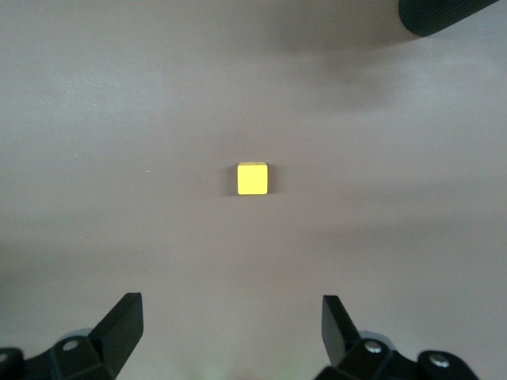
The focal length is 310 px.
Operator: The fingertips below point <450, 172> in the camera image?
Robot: Yes
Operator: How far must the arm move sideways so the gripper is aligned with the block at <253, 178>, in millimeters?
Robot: Right by 11 mm
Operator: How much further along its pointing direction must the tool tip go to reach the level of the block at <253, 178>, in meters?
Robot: 0.359 m
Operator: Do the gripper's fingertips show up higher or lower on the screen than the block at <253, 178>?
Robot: Lower
